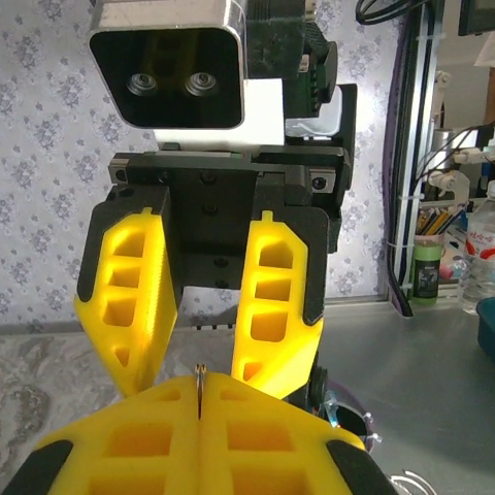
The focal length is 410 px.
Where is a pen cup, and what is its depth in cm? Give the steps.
Position in the image: (428, 246)
Edges: (424, 304), (429, 236)
Size in the image = √((429 - 424)² + (304 - 236)²) = 68 px
True size ≈ 12.4 cm
Depth = focal length × true size / size in the image = 410 × 12.4 / 68 = 74.8 cm
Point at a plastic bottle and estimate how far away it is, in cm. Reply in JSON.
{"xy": [492, 224], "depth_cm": 62.4}
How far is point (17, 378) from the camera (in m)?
0.653
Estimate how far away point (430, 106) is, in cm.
61.0
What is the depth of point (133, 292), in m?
0.132
